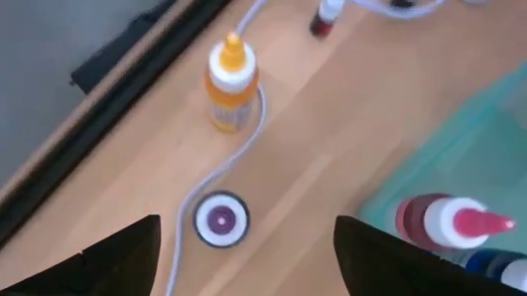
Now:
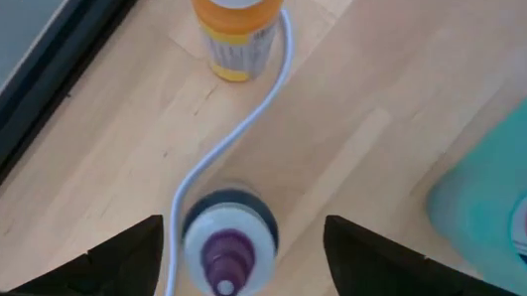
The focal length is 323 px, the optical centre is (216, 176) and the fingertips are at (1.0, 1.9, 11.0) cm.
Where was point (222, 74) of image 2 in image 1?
[219, 125]
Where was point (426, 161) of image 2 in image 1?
[354, 188]
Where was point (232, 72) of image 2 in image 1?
[226, 124]
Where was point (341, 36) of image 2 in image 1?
[299, 105]
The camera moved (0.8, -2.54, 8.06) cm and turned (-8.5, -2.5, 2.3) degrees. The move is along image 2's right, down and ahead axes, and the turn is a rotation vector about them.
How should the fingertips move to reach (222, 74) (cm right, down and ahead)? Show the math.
Match in image 1: (219, 125)
Lens distortion: small
With the camera's turn undone = (219, 125) rotated by (8.5, 2.5, -2.3) degrees = (230, 74)
Disparity in x = 230 - 222 = 8 px, too small to triangulate
Depth by eye ≈ 17.4 cm
Right of the camera = (x - centre x) × depth / focal length = (222 - 216) × 17.4 / 323 = 0.3 cm
Down from the camera = (y - centre y) × depth / focal length = (74 - 176) × 17.4 / 323 = -5.5 cm
From the fingertips = (right, down, depth) - fingertips = (0.3, -5.5, 17.4) - (1.0, 1.9, 11.0) = (-0.7, -7.4, 6.4) cm
Between the fingers? no
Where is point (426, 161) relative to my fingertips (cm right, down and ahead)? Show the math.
Match in image 1: (354, 188)
Lens distortion: small
With the camera's turn undone = (354, 188) rotated by (8.5, 2.5, -2.3) degrees = (371, 134)
Disparity in x = 371 - 426 = -55 px
Pixels from centre = 371 - 216 = 155 px
Depth = (focal length × move right - pixels from centre × move ahead) / disparity = (323 × 0.8 - 155 × 8.06) / (-55) = (258.4 - 1249.3) / (-55) = -990.9 / (-55) = 18.0 cm
Right of the camera ≈ 11.9 cm
Down from the camera ≈ -0.9 cm
From the fingertips = (right, down, depth) - fingertips = (11.9, -0.9, 18.0) - (1.0, 1.9, 11.0) = (10.9, -2.8, 7.0) cm
Between the fingers? no
